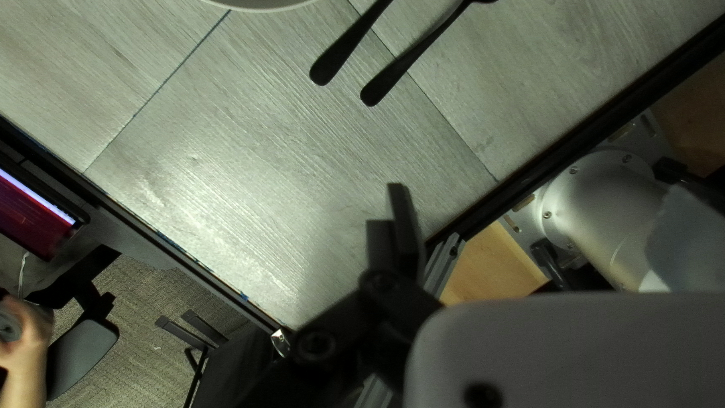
Input: Please report the distance between the lens and the screen located at x=29, y=215. [centimeters] A rough figure will do.
Output: 46 cm.
Input: Depth of pixel x=83, y=115 from the viewer (centimeters)? A rough figure will do.
Output: 40 cm.
Input: Estimate the camera's range to pixel x=292, y=281. [centimeters] A rough figure will do.
Output: 51 cm.
